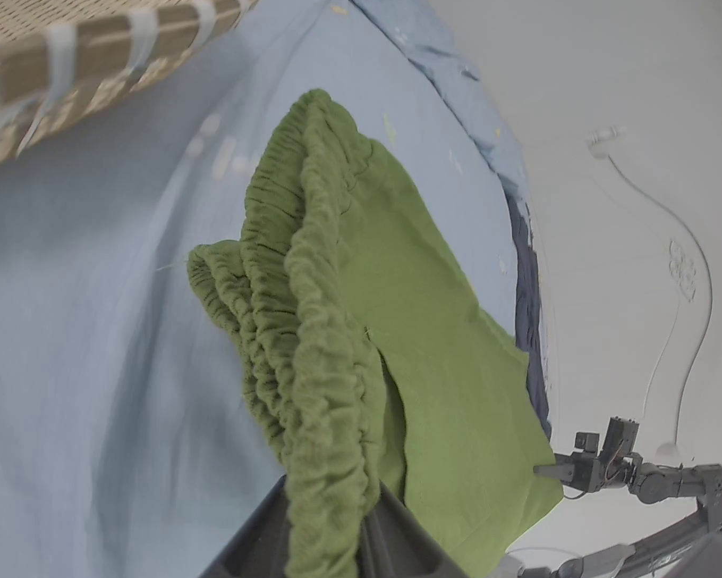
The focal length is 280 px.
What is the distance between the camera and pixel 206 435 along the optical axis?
0.098 m

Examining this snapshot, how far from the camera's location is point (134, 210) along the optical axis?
3.76 inches

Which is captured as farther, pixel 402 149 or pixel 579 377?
pixel 579 377

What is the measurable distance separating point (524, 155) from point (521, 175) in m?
0.592

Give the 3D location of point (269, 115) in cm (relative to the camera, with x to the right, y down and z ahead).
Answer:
(-5.9, -12.0, 16.8)

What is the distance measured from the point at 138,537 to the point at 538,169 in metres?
1.575

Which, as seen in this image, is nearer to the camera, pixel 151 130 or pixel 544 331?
pixel 151 130

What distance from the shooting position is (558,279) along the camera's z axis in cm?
95.2

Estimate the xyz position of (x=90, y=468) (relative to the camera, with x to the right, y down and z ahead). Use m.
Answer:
(-0.100, 0.063, 0.058)

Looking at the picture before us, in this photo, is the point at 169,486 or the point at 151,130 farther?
the point at 151,130

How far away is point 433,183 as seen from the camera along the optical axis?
0.354m

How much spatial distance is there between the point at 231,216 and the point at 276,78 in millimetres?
135

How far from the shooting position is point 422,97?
0.443 meters

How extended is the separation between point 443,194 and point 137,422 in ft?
1.305

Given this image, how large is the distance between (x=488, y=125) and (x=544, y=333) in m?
0.688

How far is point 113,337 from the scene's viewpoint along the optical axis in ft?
0.260

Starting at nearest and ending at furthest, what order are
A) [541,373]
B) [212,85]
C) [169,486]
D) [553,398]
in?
1. [169,486]
2. [212,85]
3. [541,373]
4. [553,398]

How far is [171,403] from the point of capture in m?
0.091

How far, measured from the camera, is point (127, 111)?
0.096 meters

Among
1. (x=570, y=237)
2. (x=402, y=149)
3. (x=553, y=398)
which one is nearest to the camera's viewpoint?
(x=402, y=149)

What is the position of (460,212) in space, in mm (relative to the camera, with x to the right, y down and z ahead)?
(151, -116, 408)

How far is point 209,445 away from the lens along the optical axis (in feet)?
0.318

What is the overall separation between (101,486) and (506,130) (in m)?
1.046
